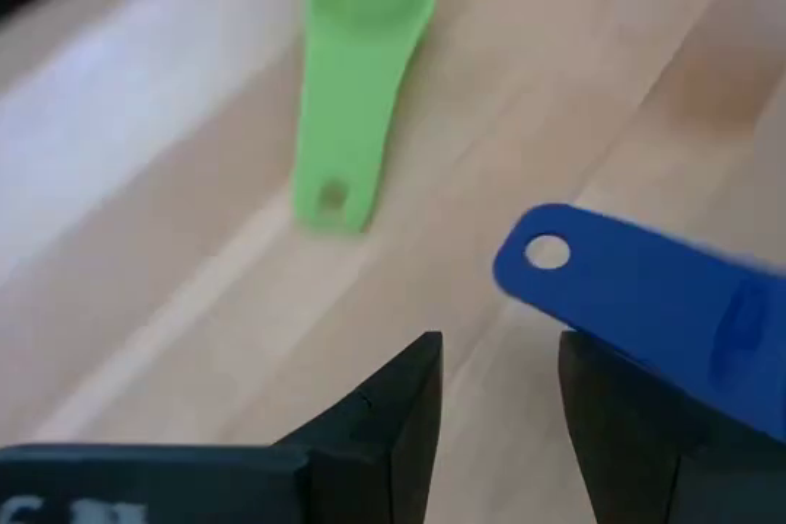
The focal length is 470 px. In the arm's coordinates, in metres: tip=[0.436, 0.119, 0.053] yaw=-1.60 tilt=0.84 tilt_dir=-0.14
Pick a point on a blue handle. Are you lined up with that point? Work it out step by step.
Blue handle: pixel (626, 299)
Going straight down, the gripper lands at: (469, 396)
Offset right in the image ≈ 0.026 m
Offset up in the image ≈ 0.007 m
Image right, in the arm's axes = (cos(yaw), sin(yaw)) = (cos(-1.60), sin(-1.60)) = (-0.029, -1.000)
Image up, in the arm's axes = (-sin(yaw), cos(yaw)) = (1.000, -0.029)
Move = offset right * image right + offset up * image up = 0.026 * (-0.029, -1.000) + 0.007 * (1.000, -0.029) = (0.006, -0.026) m
Target = tip + move = (0.436, 0.119) + (0.006, -0.026) = (0.442, 0.093) m
Distance to move = sqrt(0.006^2 + (-0.026)^2) = 0.027 m
Lined up (within 0.02 m)? 0.027 >= 0.02, so no
